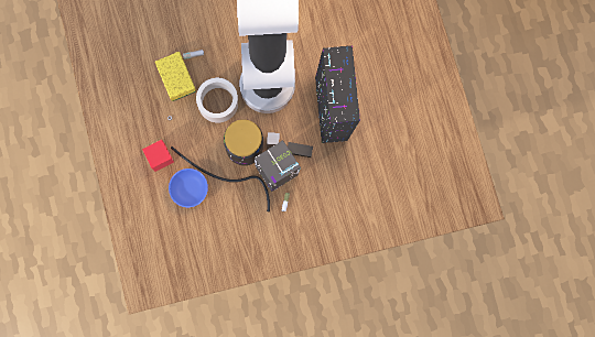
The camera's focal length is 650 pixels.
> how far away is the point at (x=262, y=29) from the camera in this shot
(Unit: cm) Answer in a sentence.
The distance between the lens and the point at (x=262, y=29) is 120 centimeters.
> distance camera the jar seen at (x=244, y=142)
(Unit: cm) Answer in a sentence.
The jar seen at (x=244, y=142) sits 144 centimeters from the camera.
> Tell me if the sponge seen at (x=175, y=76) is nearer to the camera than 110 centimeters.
No.
